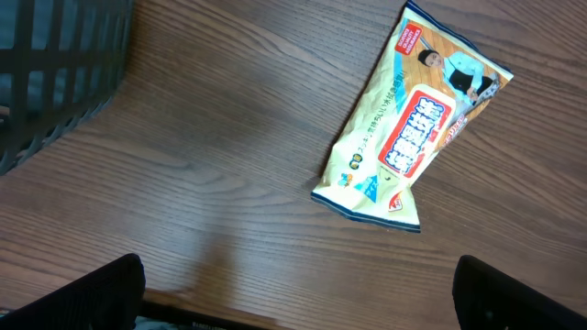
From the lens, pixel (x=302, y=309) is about four hundred twenty-two millimetres away.
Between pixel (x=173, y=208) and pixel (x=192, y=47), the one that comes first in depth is pixel (x=192, y=47).
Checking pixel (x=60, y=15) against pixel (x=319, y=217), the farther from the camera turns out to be pixel (x=319, y=217).
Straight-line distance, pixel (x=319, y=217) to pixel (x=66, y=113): two hundred seventy-eight millimetres.
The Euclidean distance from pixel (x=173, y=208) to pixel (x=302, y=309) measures two hundred twenty-nine millimetres.
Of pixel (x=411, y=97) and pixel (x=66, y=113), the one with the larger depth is pixel (x=411, y=97).
